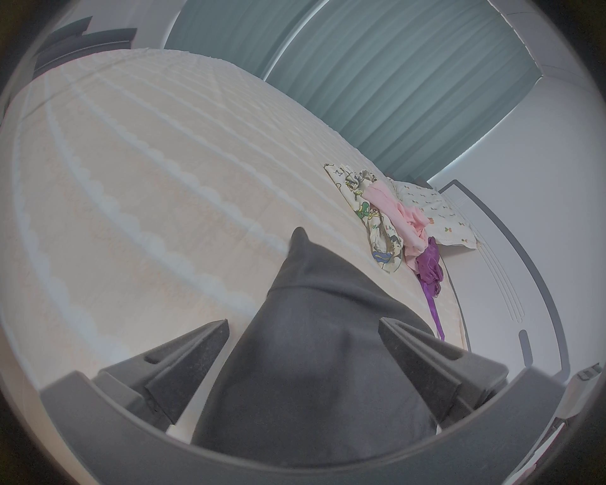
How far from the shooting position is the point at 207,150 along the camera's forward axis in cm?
18.2

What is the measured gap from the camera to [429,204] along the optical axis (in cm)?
86.0

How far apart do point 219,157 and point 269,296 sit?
18.8 cm

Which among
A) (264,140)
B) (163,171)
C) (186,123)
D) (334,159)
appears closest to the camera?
(163,171)

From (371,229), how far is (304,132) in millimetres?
404

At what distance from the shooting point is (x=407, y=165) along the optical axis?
4.374 feet

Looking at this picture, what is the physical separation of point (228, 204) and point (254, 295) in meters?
0.098

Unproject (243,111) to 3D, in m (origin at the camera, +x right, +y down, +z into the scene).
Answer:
(-0.142, -0.318, 0.317)

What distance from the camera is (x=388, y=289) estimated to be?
26.6cm

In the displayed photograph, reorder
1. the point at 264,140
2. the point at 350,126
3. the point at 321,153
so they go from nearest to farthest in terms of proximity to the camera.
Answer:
1. the point at 264,140
2. the point at 321,153
3. the point at 350,126

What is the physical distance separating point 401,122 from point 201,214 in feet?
5.494

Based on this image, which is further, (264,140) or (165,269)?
(264,140)

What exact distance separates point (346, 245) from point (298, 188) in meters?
0.119

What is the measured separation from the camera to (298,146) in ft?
1.209

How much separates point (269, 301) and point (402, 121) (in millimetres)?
1691

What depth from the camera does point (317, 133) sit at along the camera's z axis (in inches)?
23.46

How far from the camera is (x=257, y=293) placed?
0.132 meters

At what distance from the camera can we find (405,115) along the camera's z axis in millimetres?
1024

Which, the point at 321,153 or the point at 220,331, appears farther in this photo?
the point at 321,153

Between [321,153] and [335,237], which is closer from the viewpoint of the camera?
[335,237]

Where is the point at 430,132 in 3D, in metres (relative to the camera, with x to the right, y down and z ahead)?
(1.134, -0.977, 1.041)

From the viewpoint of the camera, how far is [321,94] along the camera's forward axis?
109.3 centimetres

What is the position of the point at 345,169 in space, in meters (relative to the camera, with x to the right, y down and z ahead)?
(0.115, -0.197, 0.407)
